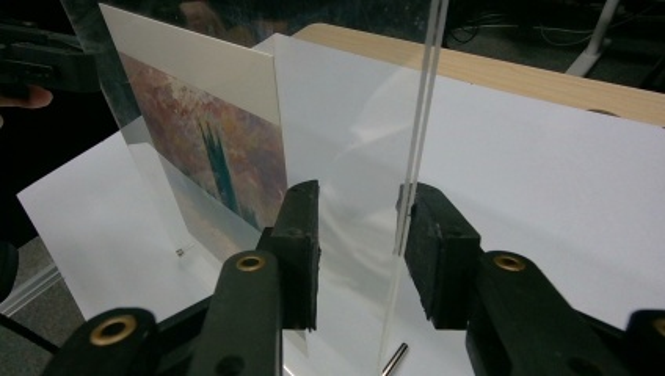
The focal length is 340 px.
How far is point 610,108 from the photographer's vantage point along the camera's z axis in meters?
0.41

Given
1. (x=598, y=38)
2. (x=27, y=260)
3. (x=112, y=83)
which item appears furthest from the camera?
(x=598, y=38)

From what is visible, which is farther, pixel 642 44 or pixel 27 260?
pixel 642 44

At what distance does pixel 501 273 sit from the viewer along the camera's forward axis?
6.7 centimetres

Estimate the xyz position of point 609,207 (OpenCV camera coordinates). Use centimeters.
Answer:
(24.7, 1.8, 30.1)

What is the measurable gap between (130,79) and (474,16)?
2.12 m

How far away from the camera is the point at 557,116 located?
0.38 meters

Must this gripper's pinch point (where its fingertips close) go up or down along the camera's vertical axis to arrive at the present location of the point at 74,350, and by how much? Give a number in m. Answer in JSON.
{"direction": "down", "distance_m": 0.018}

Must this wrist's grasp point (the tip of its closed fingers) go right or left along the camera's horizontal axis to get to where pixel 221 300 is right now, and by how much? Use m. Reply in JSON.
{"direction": "left", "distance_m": 0.028}

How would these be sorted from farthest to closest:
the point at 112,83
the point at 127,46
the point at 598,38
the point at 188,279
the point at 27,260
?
the point at 598,38 → the point at 27,260 → the point at 188,279 → the point at 112,83 → the point at 127,46

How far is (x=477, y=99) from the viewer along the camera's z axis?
431mm

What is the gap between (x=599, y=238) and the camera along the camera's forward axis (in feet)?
0.93

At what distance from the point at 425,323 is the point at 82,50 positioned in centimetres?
30.6

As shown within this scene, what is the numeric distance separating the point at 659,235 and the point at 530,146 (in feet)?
0.43

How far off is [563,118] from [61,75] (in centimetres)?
45.8

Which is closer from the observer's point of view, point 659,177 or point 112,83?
point 112,83

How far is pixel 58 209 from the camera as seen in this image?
17.06 inches

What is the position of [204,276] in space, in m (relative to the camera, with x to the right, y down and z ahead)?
(-0.123, 0.086, 0.329)

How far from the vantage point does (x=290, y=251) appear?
0.238 ft

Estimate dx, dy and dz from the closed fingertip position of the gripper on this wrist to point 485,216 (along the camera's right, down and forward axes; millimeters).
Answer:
(135, 21, 207)

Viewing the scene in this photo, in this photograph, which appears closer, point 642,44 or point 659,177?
point 659,177

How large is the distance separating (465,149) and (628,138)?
0.518 ft

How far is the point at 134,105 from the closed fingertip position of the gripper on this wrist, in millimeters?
181

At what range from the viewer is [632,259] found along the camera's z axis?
0.27 m

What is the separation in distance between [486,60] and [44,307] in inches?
59.67

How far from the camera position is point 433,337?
0.26 meters

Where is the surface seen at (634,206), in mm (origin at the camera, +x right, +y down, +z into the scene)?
(266, 16, 298)
